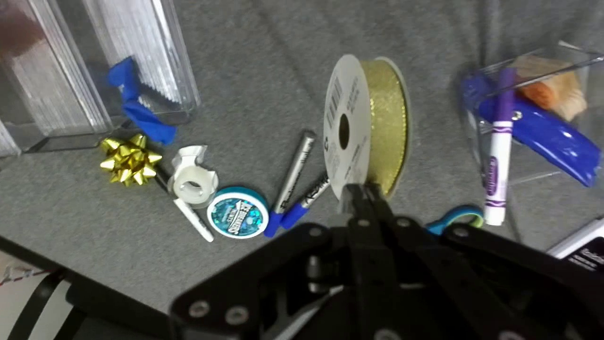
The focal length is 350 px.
camera to the point at (266, 275) distance pls
Answer in a sentence.
=> The camera sees the point at (266, 275) at a depth of 97 mm.
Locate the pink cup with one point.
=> I can't spot any pink cup.
Depth estimate for the point at (306, 266), please. Answer in a sentence.
=> The point at (306, 266) has a depth from the camera of 116 mm.
Give a pixel on a small whitish tape roll, and its distance along the optical axis in mm.
=> (181, 187), 419 mm
